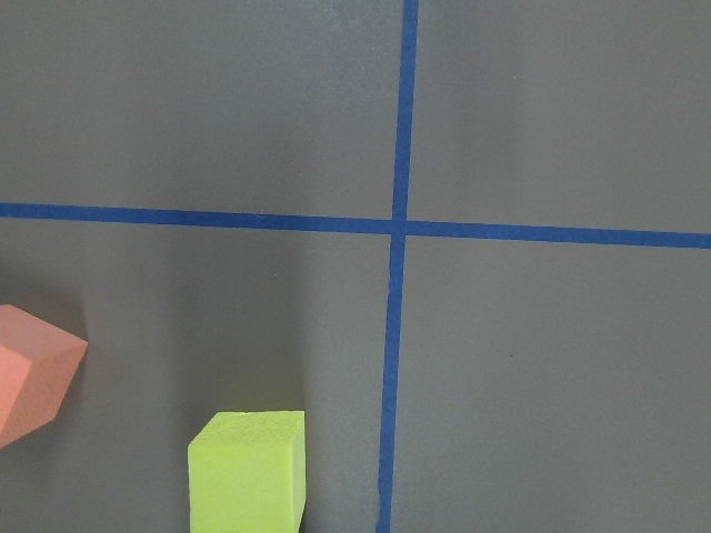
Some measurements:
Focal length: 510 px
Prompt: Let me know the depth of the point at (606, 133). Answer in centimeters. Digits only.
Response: 34.4

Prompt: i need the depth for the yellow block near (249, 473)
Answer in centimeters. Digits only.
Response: 29.3

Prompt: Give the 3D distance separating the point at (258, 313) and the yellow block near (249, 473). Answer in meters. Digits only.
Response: 0.105

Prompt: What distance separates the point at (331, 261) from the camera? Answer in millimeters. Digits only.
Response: 350

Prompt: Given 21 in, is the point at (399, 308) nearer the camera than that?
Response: yep

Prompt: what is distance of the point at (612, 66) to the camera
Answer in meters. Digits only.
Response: 0.342

